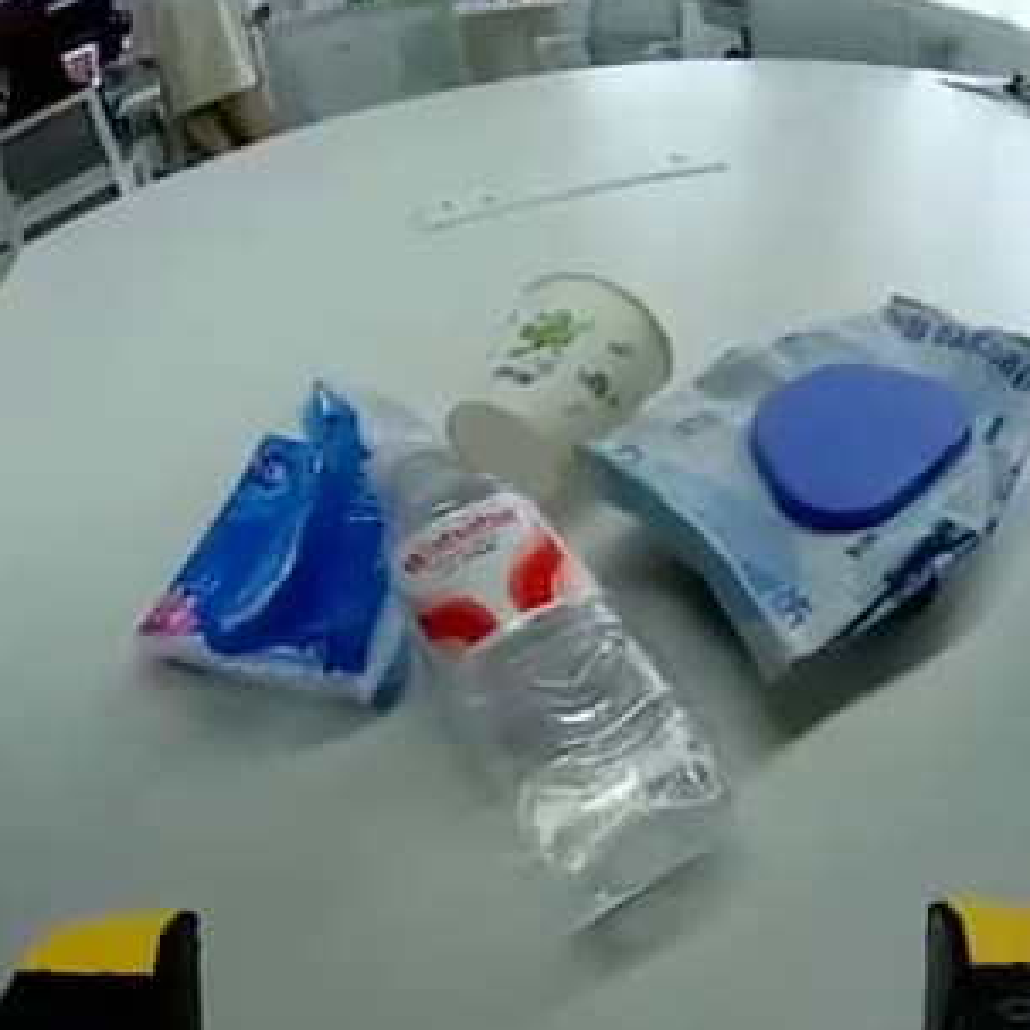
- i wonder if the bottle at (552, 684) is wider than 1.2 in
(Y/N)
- Y.
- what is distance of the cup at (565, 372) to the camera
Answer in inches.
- 10.2 in.
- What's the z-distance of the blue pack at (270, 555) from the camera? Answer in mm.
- 244 mm.
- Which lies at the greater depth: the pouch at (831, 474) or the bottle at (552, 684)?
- The pouch.
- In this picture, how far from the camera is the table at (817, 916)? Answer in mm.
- 183 mm.
